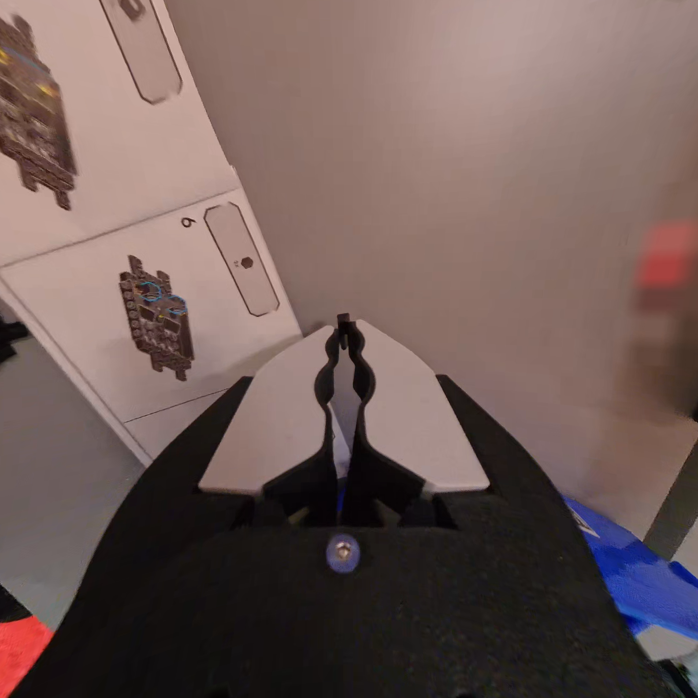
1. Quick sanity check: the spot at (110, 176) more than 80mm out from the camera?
Yes
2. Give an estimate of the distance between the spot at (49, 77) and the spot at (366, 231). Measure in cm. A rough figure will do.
Around 14cm
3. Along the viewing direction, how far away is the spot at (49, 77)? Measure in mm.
Around 112mm
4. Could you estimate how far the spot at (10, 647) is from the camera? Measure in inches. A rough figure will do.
Around 35in
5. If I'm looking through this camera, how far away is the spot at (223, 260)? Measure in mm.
Around 146mm
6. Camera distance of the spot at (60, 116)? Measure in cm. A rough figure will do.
Around 12cm
